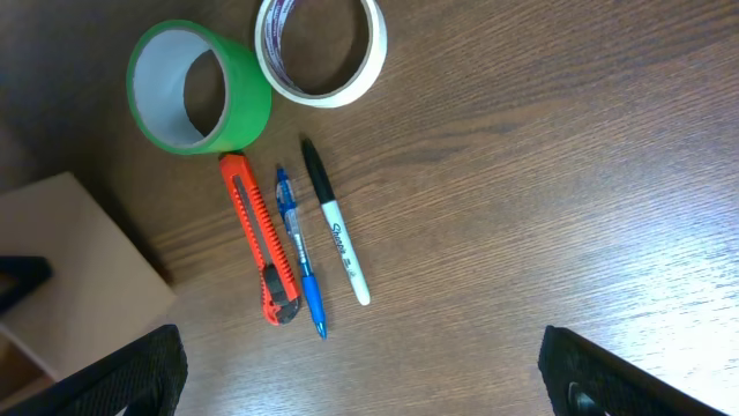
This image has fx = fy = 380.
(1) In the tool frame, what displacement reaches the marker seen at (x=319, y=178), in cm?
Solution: Left by 3.7 cm, then down by 2.9 cm, then forward by 20.0 cm
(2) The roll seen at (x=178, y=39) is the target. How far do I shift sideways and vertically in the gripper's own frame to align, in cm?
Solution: Left by 13.7 cm, then up by 6.9 cm
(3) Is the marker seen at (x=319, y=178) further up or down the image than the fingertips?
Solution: Up
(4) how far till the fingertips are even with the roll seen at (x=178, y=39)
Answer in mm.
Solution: About 221 mm
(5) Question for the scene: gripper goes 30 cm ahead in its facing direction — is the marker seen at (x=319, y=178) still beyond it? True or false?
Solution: False
